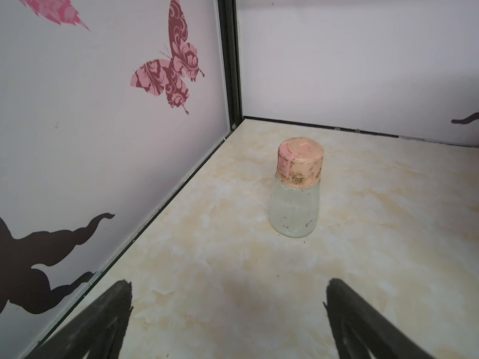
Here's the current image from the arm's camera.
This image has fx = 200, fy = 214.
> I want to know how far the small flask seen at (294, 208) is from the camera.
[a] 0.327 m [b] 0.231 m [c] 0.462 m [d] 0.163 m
b
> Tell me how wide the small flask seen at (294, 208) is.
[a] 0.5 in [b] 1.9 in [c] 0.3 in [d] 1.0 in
b
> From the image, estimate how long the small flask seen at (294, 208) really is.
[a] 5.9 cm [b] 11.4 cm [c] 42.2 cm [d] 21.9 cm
b
